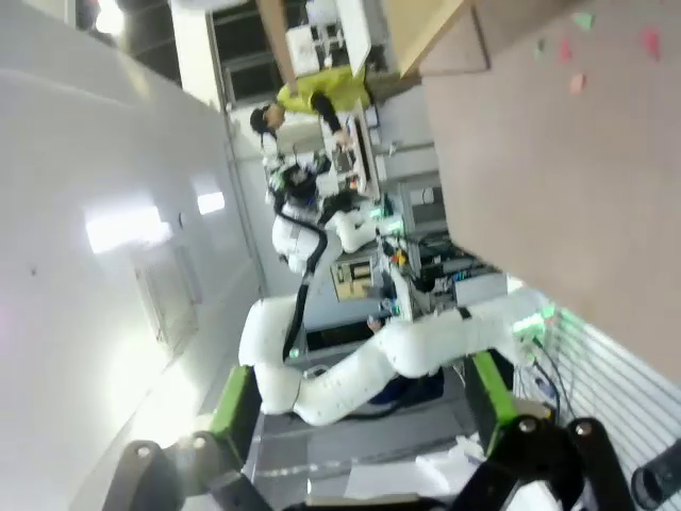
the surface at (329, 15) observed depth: 4087 millimeters
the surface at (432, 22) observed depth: 366 millimeters
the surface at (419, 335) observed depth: 832 millimeters
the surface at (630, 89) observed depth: 276 millimeters
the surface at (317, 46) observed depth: 4563 millimeters
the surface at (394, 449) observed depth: 3356 millimeters
